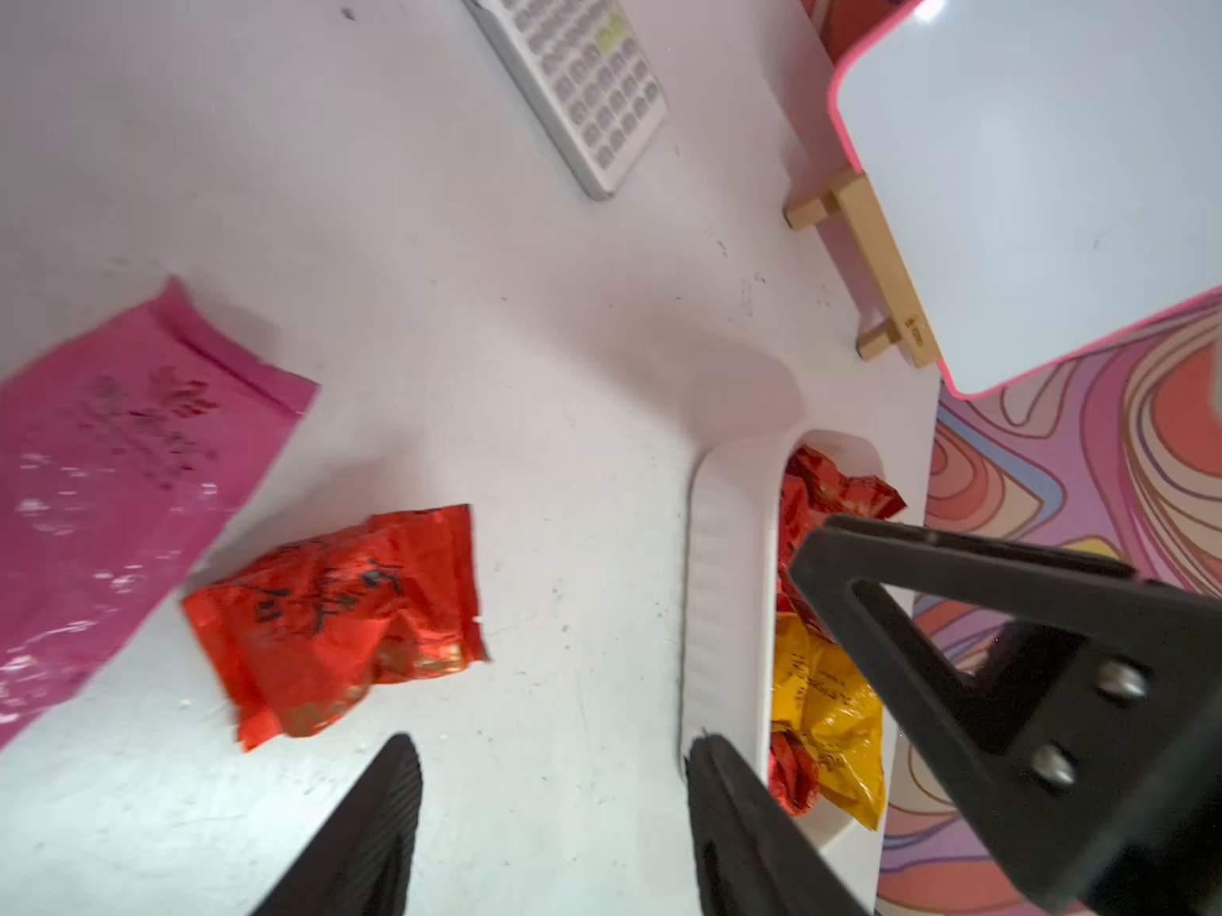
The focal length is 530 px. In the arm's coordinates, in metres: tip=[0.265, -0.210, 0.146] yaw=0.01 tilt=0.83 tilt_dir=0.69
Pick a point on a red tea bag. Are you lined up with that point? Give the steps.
Red tea bag: at (338, 619)
Going straight down, the gripper lands at: (357, 638)
Error right in the image ≈ -0.005 m
Error up in the image ≈ 0.006 m
Image right, in the arm's axes = (cos(yaw), sin(yaw)) = (cos(0.01), sin(0.01)) = (1.000, 0.010)
Image up, in the arm's axes = (-sin(yaw), cos(yaw)) = (-0.010, 1.000)
Move = error right × image right + error up × image up = -0.005 × (1.000, 0.010) + 0.006 × (-0.010, 1.000) = (-0.005, 0.006) m
New position = tip + move = (0.265, -0.210) + (-0.005, 0.006) = (0.260, -0.204) m
Distance to move = √((-0.005)² + 0.006²) = 0.008 m
Lined up (within 0.02 m)? 0.008 < 0.02, so yes
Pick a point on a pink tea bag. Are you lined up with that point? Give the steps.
Pink tea bag: at (31, 542)
Going straight down, the gripper lands at: (357, 638)
Error right in the image ≈ -0.075 m
Error up in the image ≈ 0.034 m
Image right, in the arm's axes = (cos(yaw), sin(yaw)) = (cos(0.01), sin(0.01)) = (1.000, 0.010)
Image up, in the arm's axes = (-sin(yaw), cos(yaw)) = (-0.010, 1.000)
Move = error right × image right + error up × image up = -0.075 × (1.000, 0.010) + 0.034 × (-0.010, 1.000) = (-0.075, 0.033) m
New position = tip + move = (0.265, -0.210) + (-0.075, 0.033) = (0.190, -0.177) m
Distance to move = √((-0.075)² + 0.033²) = 0.082 m
Lined up (within 0.02 m)? 0.082 ≥ 0.02, so no
